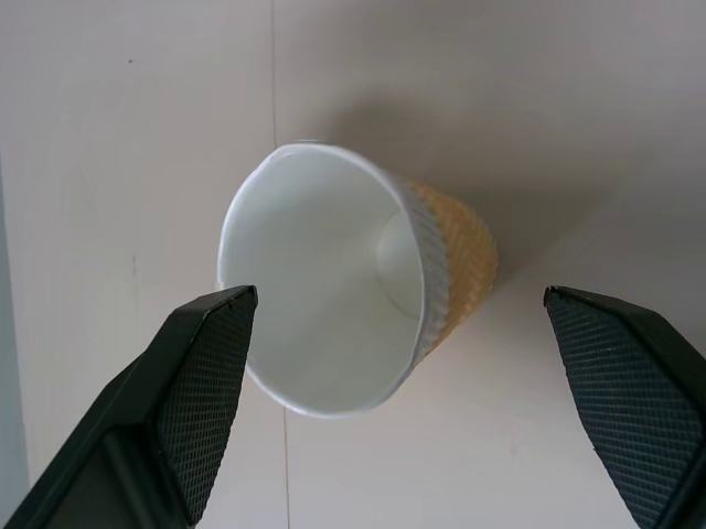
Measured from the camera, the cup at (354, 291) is 8in away.
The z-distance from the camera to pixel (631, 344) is 3in.
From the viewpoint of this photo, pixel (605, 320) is 3in away.
